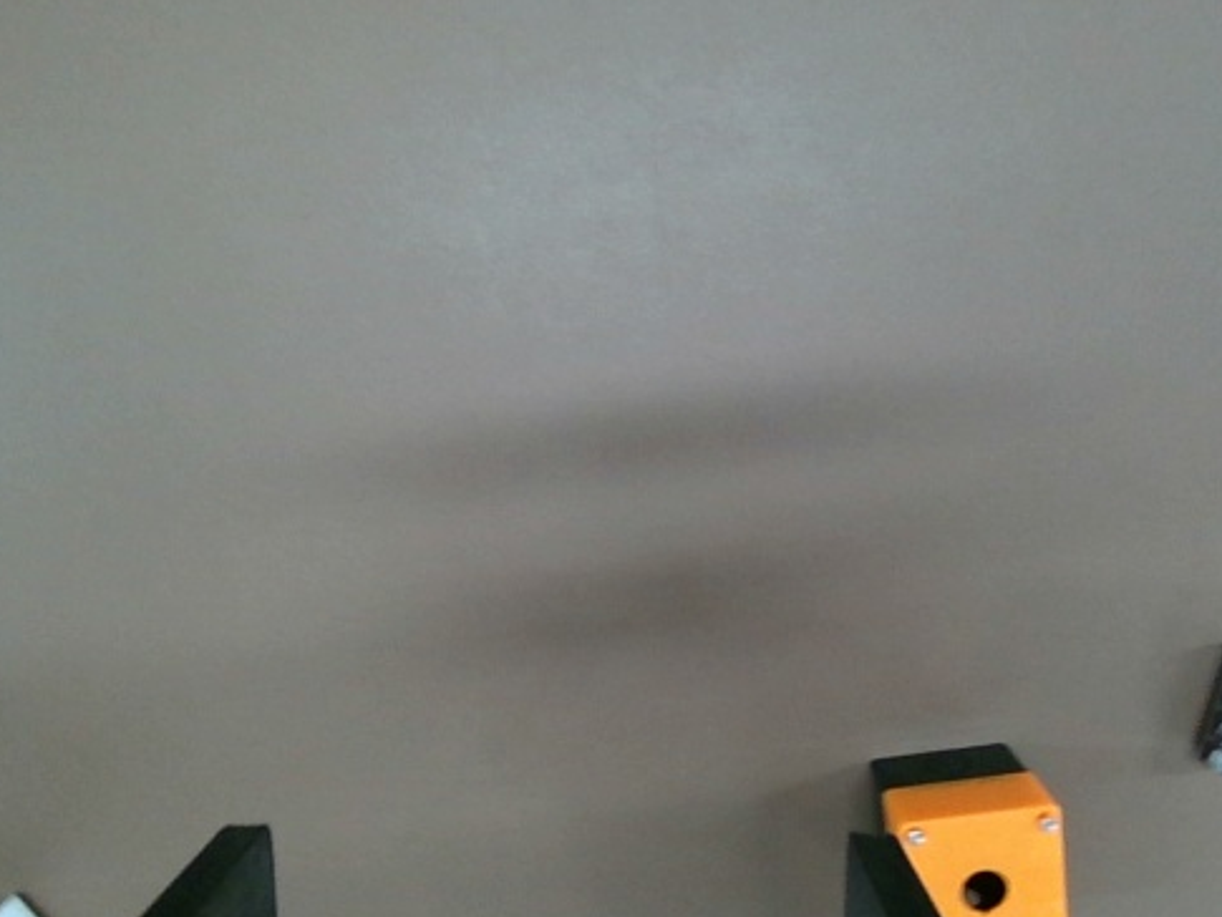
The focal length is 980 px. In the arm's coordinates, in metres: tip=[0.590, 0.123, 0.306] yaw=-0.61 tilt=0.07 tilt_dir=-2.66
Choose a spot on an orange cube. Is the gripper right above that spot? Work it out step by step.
Orange cube: pixel (976, 860)
Where the gripper would land: (626, 511)
Error right in the image: about 0.157 m
Error up in the image: about -0.150 m
Image right, in the arm's axes = (cos(yaw), sin(yaw)) = (cos(-0.61), sin(-0.61)) = (0.820, -0.573)
Image up, in the arm's axes = (-sin(yaw), cos(yaw)) = (0.573, 0.820)
Move = error right * image right + error up * image up = 0.157 * (0.820, -0.573) + (-0.150) * (0.573, 0.820) = (0.043, -0.213) m
New position = tip + move = (0.590, 0.123) + (0.043, -0.213) = (0.633, -0.090) m
Distance to move = sqrt(0.043^2 + (-0.213)^2) = 0.217 m
Lined up (within 0.02 m)? 0.217 >= 0.02, so no
